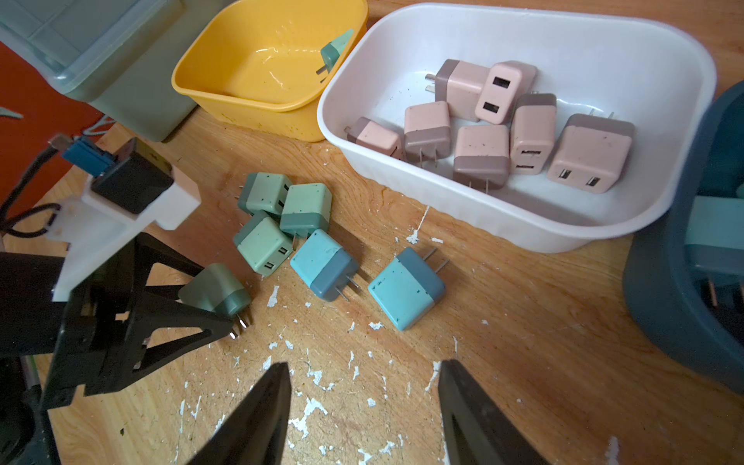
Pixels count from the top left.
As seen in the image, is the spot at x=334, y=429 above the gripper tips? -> No.
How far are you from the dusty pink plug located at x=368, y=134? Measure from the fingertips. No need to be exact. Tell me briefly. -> Roughly 188 mm.
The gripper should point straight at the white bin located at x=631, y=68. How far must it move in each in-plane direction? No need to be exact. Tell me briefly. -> About 194 mm right and 99 mm up.
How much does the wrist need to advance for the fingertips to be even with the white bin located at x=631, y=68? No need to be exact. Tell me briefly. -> Something like 157 mm.
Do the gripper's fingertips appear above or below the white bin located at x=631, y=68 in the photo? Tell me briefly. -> The gripper's fingertips appear below the white bin located at x=631, y=68 in the photo.
